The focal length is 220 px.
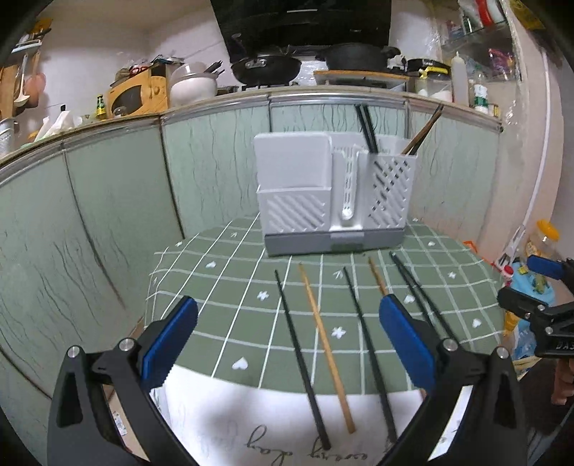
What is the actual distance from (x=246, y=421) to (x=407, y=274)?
0.928 ft

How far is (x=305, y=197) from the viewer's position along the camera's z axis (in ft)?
1.009

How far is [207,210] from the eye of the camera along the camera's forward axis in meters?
0.857

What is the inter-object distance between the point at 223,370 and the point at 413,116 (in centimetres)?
78.5

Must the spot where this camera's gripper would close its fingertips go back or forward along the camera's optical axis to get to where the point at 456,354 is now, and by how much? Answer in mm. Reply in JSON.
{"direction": "back", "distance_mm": 77}

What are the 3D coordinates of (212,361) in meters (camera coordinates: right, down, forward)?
(-0.078, 0.129, 0.195)

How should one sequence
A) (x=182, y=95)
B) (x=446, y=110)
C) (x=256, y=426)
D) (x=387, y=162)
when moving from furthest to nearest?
(x=182, y=95) > (x=446, y=110) > (x=387, y=162) > (x=256, y=426)

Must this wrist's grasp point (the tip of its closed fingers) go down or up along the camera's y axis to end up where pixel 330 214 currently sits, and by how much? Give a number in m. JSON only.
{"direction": "up", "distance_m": 0.069}

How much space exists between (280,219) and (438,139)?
0.640 meters

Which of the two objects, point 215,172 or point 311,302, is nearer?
point 311,302

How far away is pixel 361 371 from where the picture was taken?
17.9 cm

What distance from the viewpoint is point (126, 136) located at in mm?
541

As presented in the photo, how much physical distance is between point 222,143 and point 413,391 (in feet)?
2.684

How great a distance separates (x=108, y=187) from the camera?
1.664 ft

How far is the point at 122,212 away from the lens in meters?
0.580

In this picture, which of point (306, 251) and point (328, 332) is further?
point (306, 251)

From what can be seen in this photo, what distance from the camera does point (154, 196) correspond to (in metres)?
0.737

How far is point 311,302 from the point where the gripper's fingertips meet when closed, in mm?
141

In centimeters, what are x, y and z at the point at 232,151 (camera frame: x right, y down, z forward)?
(-19.3, -30.4, 71.9)

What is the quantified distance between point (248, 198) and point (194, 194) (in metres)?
0.234

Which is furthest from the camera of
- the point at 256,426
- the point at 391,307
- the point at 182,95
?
the point at 182,95

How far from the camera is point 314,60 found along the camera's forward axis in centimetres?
94.3

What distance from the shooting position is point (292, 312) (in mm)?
253

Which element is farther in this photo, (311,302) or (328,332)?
(311,302)

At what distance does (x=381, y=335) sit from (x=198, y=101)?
2.778 ft

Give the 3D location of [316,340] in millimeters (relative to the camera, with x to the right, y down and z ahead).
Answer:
(31, 110, 217)

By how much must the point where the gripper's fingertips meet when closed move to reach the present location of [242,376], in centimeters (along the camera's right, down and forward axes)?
(-4.3, 10.1, 5.2)
